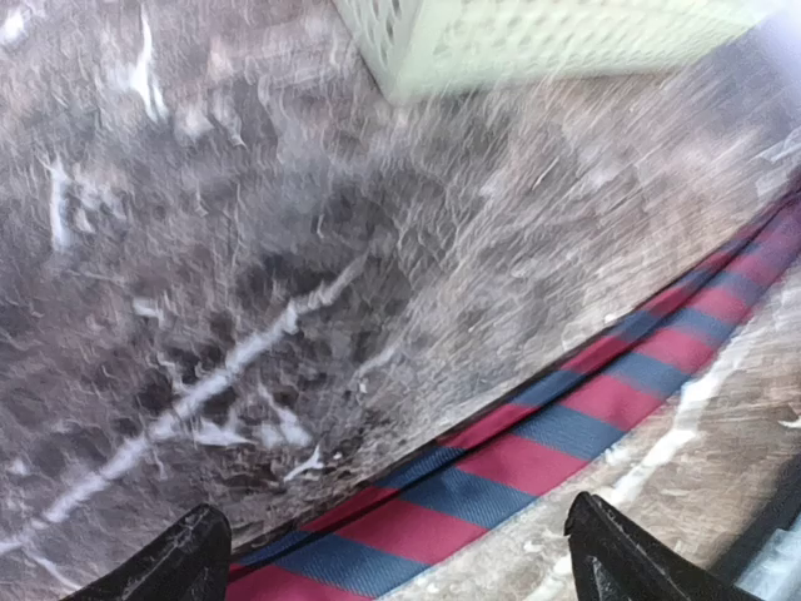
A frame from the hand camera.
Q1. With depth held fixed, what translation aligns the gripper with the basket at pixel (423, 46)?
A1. 1.0 centimetres to the right / 11.7 centimetres up

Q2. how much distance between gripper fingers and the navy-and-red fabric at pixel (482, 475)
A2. 7.6 centimetres

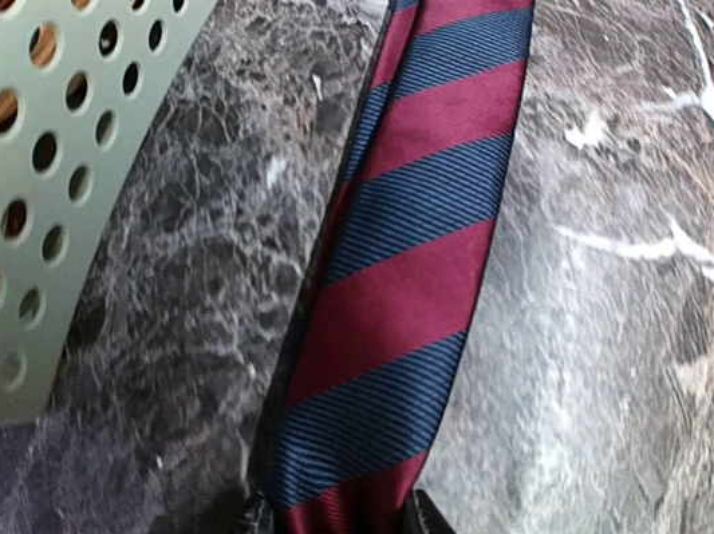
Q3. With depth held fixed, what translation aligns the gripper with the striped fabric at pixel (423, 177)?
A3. 2.1 centimetres to the right / 6.3 centimetres up

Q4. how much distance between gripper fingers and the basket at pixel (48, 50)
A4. 11.2 centimetres

